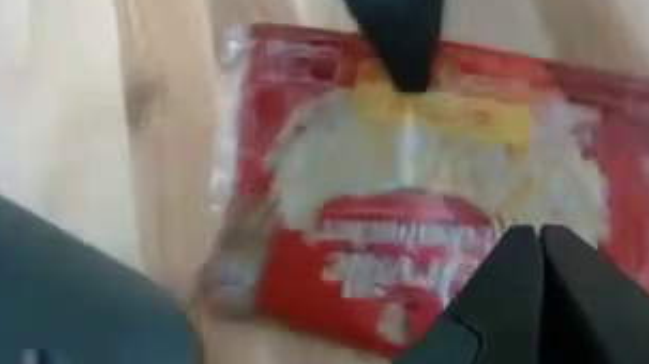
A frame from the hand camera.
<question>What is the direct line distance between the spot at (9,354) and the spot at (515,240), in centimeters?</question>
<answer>It comes to 11.9 centimeters.</answer>
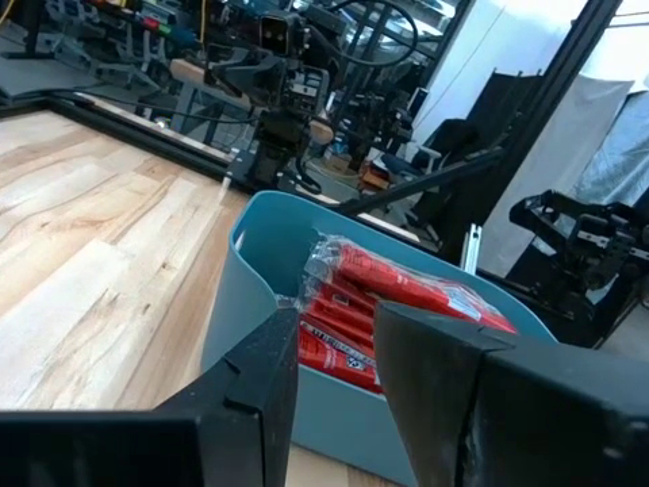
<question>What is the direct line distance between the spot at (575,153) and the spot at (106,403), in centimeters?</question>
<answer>It comes to 247.9 centimeters.</answer>
